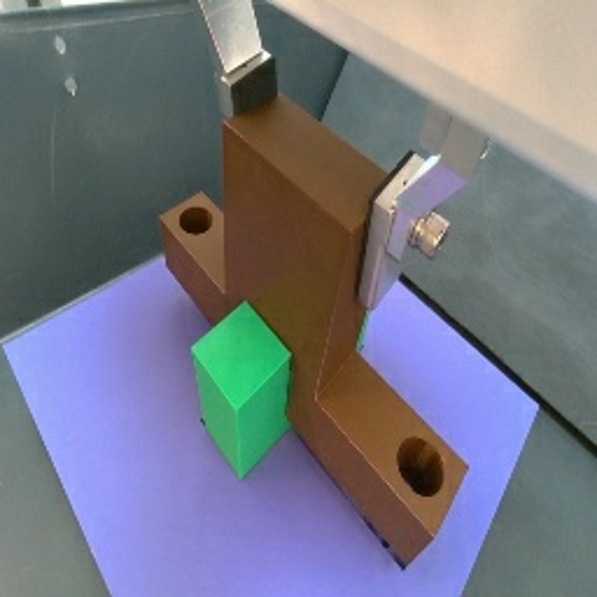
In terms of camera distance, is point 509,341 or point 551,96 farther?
point 509,341

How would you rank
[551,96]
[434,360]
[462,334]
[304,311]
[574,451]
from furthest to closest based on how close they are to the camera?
[462,334], [574,451], [434,360], [304,311], [551,96]

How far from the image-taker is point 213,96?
33.1cm

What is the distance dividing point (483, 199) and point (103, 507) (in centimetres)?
34.4

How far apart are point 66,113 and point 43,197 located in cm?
4.8

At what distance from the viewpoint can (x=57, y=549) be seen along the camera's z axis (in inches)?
7.74

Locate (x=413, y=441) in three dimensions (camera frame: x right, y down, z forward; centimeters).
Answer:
(5.1, 4.5, 15.3)

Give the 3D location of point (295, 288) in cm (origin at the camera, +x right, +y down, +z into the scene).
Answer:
(0.1, -0.3, 13.6)

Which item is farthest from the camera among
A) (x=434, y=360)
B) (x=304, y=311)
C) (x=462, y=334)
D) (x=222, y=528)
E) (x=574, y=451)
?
(x=462, y=334)

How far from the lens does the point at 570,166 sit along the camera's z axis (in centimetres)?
6.1

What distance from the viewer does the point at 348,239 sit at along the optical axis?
0.107 meters

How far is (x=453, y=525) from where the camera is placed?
18.2 cm

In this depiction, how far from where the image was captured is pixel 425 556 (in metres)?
0.172

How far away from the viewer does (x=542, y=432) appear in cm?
29.0

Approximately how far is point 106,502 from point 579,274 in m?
0.357

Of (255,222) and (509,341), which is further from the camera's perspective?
(509,341)

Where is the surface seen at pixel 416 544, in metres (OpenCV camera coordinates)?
(0.047, 0.070, 0.136)

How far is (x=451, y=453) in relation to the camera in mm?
149

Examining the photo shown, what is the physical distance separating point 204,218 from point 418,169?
14.4 cm

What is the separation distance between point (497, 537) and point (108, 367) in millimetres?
257

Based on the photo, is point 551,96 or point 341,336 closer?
point 551,96

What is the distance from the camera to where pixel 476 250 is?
0.334 meters

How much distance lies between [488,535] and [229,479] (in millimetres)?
178
